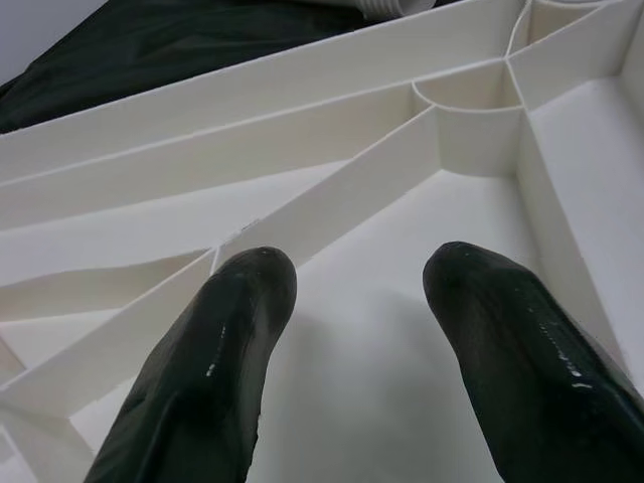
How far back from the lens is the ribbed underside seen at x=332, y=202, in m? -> 0.166m
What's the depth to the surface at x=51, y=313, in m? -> 0.185m
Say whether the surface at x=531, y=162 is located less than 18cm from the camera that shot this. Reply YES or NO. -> YES
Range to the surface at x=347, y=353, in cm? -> 12.3cm
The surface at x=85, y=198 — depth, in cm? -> 23.6cm
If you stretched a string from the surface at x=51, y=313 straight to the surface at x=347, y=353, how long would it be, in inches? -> 5.7in
